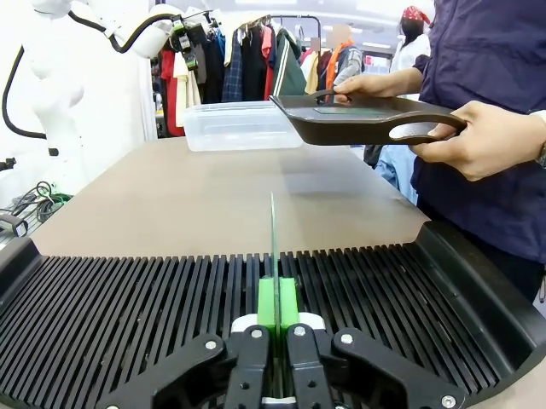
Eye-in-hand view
depth from camera for the rack at (128, 298)
Measure in mm. 238 millimeters
Check which of the spot at (55, 240) and the spot at (291, 146) is farther from the camera. The spot at (291, 146)
What distance is the spot at (374, 293) from the camera at? Measure in mm. 244 millimeters
which one closer to camera, the spot at (260, 323) or the spot at (439, 239)? The spot at (260, 323)
What's the 3D distance the rack at (128, 298) to the spot at (374, 293)? Measure in mm. 211 millimeters
is the spot at (315, 336) closer than 200 millimeters to the camera
Write 1 for yes and 0 for no. 1
In three-dimensional space, how far apart are the spot at (502, 54) and the spot at (291, 146)? Measure in mm. 541 millimeters
If I drew a straight line from the spot at (55, 240) to the spot at (315, 336), how long would it be? Measure in mm. 388 millimeters
